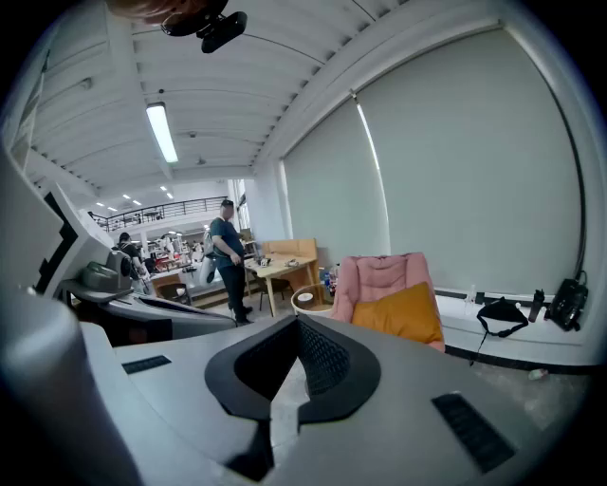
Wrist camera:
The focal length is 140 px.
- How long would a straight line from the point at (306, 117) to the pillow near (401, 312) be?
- 2.37 metres or so.
